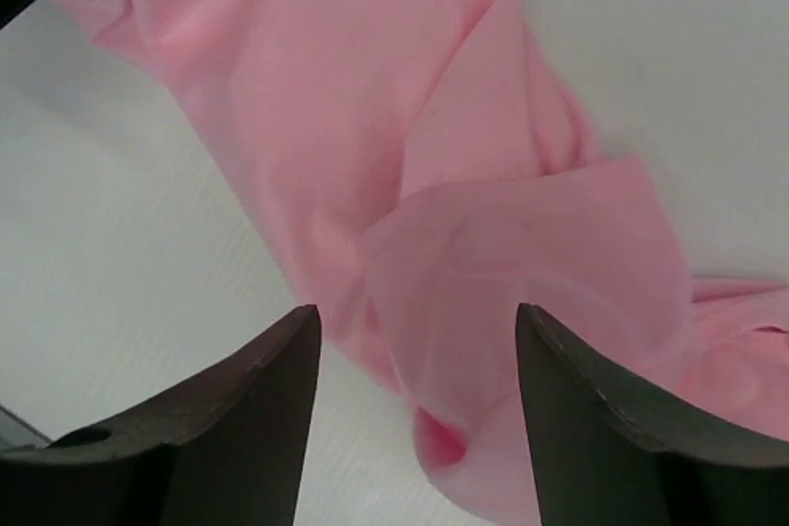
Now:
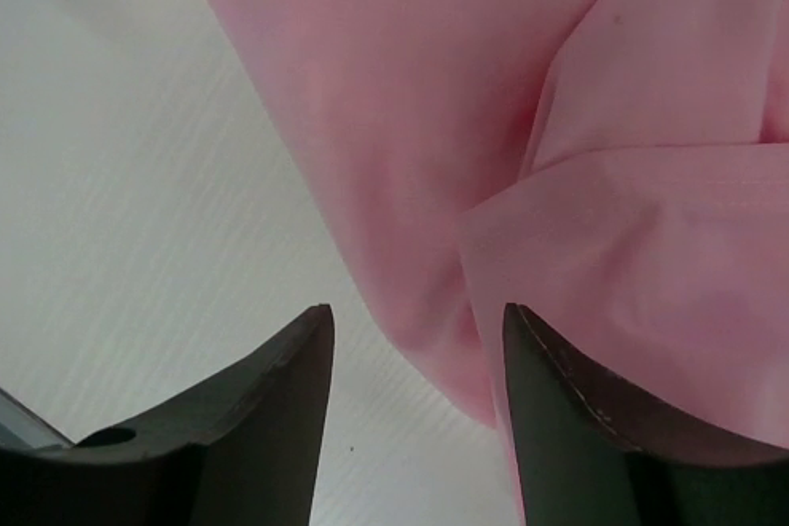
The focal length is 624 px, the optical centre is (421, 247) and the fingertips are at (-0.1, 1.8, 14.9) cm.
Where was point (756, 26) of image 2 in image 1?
[520, 105]
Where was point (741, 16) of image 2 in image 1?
[511, 100]
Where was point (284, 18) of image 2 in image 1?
[246, 130]
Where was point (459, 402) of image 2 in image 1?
[372, 375]
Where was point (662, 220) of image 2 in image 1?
[487, 226]
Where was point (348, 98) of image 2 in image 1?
[289, 172]
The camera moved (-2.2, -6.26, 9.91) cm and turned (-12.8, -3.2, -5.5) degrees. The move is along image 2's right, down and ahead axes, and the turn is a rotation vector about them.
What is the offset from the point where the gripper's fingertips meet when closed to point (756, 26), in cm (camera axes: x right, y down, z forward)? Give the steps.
Match in image 1: (520, 105)
Lens distortion: small
With the camera's turn undone = (520, 105) rotated by (12.8, 3.2, 5.5) degrees = (587, -41)
Disparity in x = 587 - 756 = -169 px
Pixels from centre = 587 - 421 = 166 px
Depth = (focal length * move right - pixels from centre * move ahead) / disparity = (624 * (-2.2) - 166 * 9.91) / (-169) = (-1372.8 - 1645.06) / (-169) = -3017.86 / (-169) = 17.9 cm
Right of the camera = (x - centre x) * depth / focal length = (756 - 421) * 17.9 / 624 = 9.6 cm
Down from the camera = (y - centre y) * depth / focal length = (26 - 247) * 17.9 / 624 = -6.3 cm
From the fingertips = (right, down, depth) - fingertips = (9.6, -6.3, 17.9) - (-0.1, 1.8, 14.9) = (9.7, -8.1, 3.0) cm
Between the fingers? no
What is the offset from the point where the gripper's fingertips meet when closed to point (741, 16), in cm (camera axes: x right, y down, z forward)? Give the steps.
Match in image 1: (511, 100)
Lens distortion: small
With the camera's turn undone = (511, 100) rotated by (12.8, 3.2, 5.5) degrees = (578, -48)
Disparity in x = 578 - 741 = -163 px
Pixels from centre = 578 - 421 = 157 px
Depth = (focal length * move right - pixels from centre * move ahead) / disparity = (624 * (-2.2) - 157 * 9.91) / (-163) = (-1372.8 - 1555.87) / (-163) = -2928.67 / (-163) = 18.0 cm
Right of the camera ~ 9.4 cm
Down from the camera ~ -6.7 cm
From the fingertips = (right, down, depth) - fingertips = (9.4, -6.7, 18.0) - (-0.1, 1.8, 14.9) = (9.5, -8.5, 3.1) cm
Between the fingers? no
